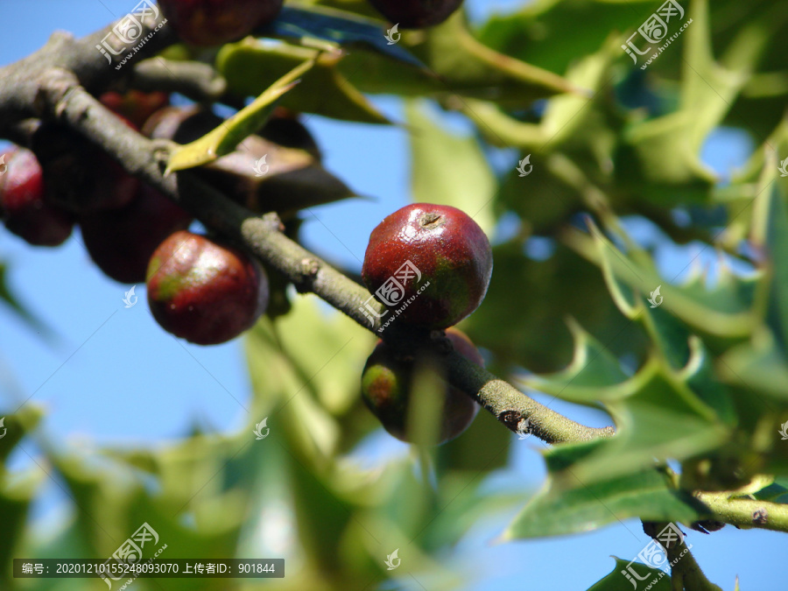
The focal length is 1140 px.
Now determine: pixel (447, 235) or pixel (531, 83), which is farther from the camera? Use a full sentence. From the camera's viewpoint, the farther of pixel (447, 235) and pixel (531, 83) is pixel (531, 83).
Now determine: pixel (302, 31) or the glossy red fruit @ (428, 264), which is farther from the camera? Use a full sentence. From the camera's viewpoint, the farther of pixel (302, 31) and the glossy red fruit @ (428, 264) is pixel (302, 31).
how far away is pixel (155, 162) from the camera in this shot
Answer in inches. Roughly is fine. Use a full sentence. The z-distance from the camera to pixel (155, 162) is 4 in.
